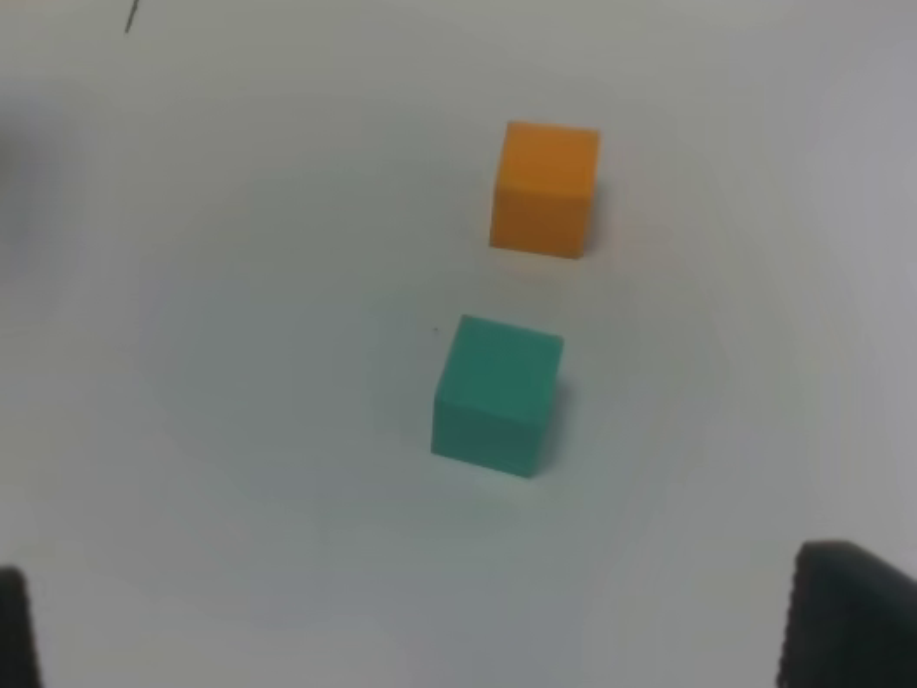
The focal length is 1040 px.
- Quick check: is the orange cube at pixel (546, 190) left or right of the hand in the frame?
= right
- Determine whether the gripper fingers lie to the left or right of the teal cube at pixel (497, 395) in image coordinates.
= left
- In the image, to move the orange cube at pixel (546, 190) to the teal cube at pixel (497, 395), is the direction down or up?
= down
